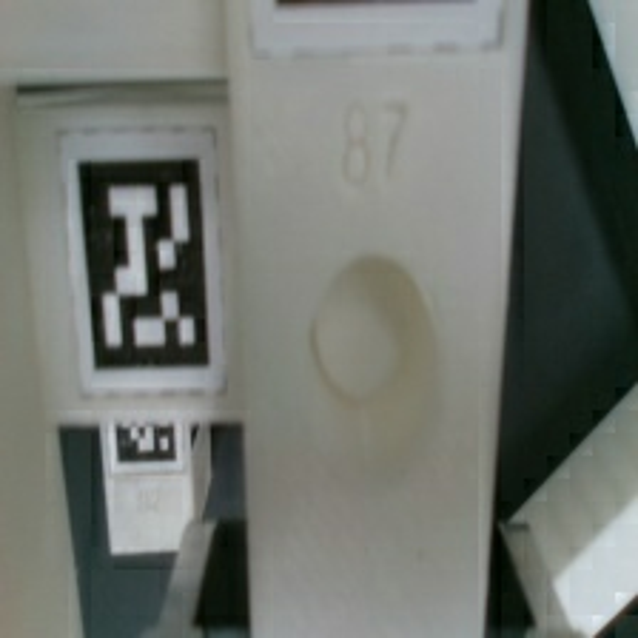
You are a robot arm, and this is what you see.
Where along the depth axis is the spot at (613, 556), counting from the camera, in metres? Around 0.16 metres.
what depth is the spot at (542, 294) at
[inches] Around 7 inches.
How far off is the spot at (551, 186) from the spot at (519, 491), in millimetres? Around 71 millimetres.
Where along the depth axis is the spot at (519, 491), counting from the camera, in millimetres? Around 188 millimetres.
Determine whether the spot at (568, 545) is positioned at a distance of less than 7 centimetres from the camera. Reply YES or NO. NO.
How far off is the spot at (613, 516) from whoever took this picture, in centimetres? Around 16 centimetres.
